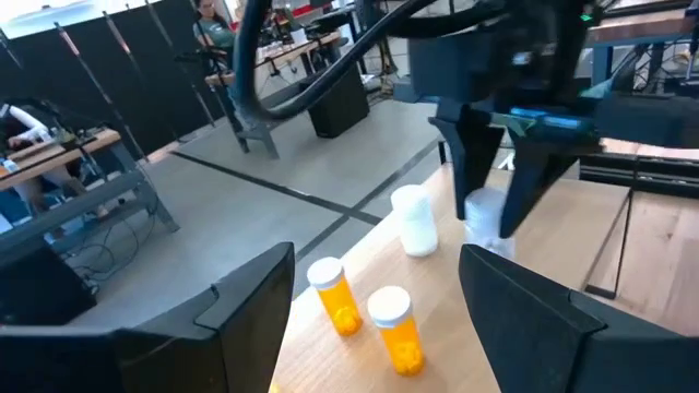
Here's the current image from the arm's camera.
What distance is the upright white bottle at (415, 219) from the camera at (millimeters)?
Maybe 310 millimeters.
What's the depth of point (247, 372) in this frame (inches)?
Somewhere near 2.7 inches.
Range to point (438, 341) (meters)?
Around 0.248 meters.
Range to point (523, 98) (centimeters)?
Around 22.6 centimeters.
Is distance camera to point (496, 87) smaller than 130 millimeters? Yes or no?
No
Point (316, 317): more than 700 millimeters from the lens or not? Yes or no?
No
